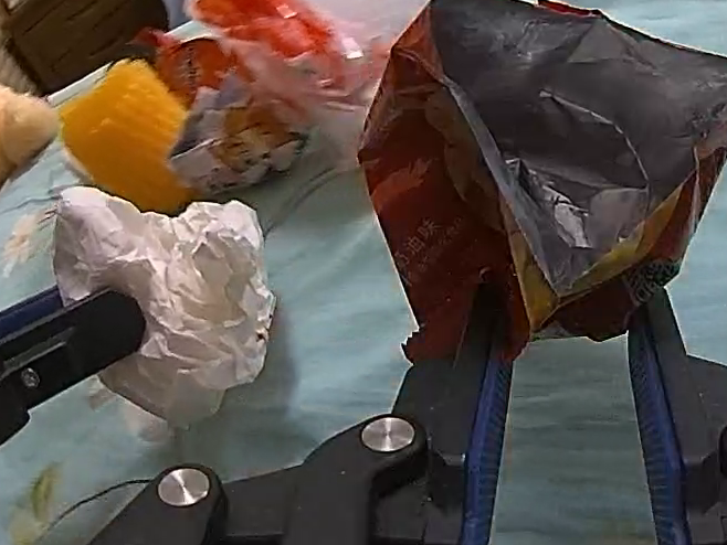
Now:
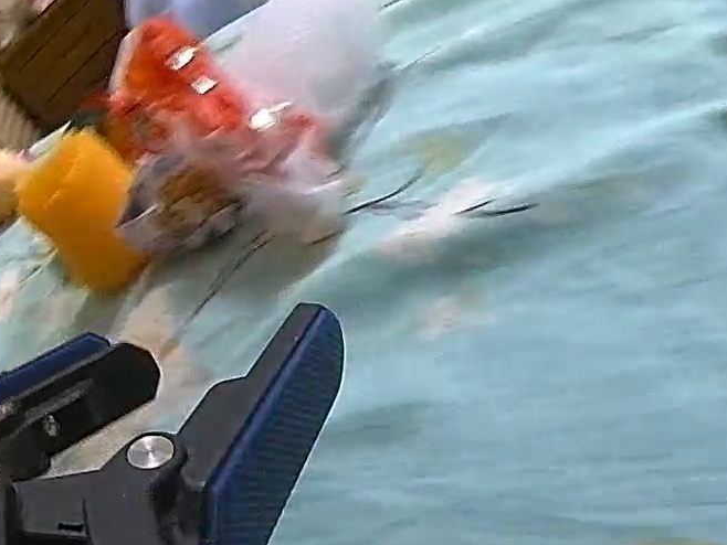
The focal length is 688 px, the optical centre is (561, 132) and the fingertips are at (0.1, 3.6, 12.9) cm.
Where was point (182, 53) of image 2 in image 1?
out of view
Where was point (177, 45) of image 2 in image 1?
out of view
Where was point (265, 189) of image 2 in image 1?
[344, 120]
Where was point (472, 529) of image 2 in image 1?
[587, 445]
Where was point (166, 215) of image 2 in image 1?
[225, 147]
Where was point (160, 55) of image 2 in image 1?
out of view
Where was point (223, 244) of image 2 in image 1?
[281, 181]
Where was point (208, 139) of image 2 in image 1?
[294, 61]
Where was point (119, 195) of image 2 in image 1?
[172, 127]
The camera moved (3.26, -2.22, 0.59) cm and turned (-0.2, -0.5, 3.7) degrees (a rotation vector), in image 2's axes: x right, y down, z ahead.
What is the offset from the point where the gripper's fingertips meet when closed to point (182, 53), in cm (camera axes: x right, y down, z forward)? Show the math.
Match in image 1: out of view, so can't triangulate
Estimated depth ≈ 24.1 cm
Right of the camera ≈ -15.0 cm
Down from the camera ≈ -3.1 cm
From the fingertips = (right, down, depth) − fingertips = (-15.0, -3.1, 24.1) − (0.1, 3.6, 12.9) = (-15.1, -6.7, 11.2) cm
If I closed now, would that point be between the fingertips? no
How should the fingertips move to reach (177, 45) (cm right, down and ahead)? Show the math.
Match in image 1: out of view, so can't triangulate
Estimated depth ≈ 24.2 cm
Right of the camera ≈ -15.4 cm
Down from the camera ≈ -3.5 cm
From the fingertips = (right, down, depth) − fingertips = (-15.4, -3.5, 24.2) − (0.1, 3.6, 12.9) = (-15.5, -7.1, 11.3) cm
If I closed now, would that point be between the fingertips? no
